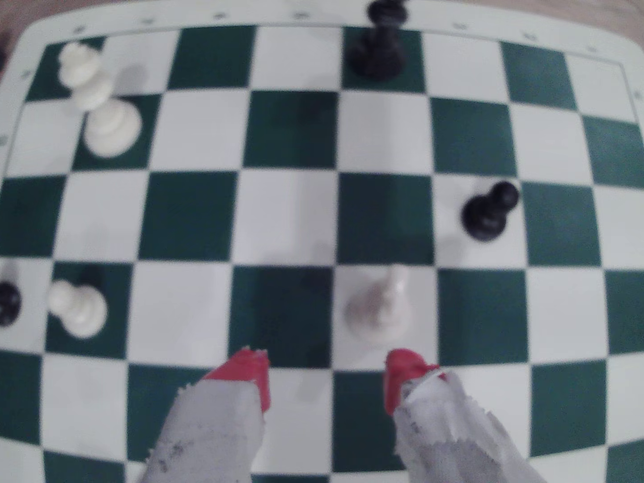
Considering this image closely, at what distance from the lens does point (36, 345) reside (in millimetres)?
182

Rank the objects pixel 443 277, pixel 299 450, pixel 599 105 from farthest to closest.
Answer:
pixel 599 105 > pixel 443 277 > pixel 299 450

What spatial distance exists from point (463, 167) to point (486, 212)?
0.03 metres

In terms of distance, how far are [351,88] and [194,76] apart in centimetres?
6.6

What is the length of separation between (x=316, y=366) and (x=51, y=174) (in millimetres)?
133

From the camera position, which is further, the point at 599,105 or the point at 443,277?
the point at 599,105

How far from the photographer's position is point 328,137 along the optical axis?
21.3 centimetres

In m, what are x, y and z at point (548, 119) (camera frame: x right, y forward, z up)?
(0.100, 0.221, 0.055)

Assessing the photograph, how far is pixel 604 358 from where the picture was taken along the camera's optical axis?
0.19 m

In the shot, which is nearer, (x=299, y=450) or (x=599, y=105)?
(x=299, y=450)

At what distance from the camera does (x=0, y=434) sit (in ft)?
0.56

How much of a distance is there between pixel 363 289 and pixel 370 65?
0.09 m

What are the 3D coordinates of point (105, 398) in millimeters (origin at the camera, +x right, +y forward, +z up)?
(-79, 179, -56)

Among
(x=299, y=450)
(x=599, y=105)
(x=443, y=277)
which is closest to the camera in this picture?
(x=299, y=450)

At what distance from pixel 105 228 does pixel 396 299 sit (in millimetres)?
112

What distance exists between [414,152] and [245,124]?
0.221 ft

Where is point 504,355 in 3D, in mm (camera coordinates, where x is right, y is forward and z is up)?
(66, 189, -42)

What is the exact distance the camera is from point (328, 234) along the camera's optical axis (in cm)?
20.0

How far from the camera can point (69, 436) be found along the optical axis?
0.567 ft

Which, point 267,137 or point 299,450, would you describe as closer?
point 299,450

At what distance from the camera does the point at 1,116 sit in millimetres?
211

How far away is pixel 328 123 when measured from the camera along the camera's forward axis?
214 mm

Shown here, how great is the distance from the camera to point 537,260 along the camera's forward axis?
0.20 m
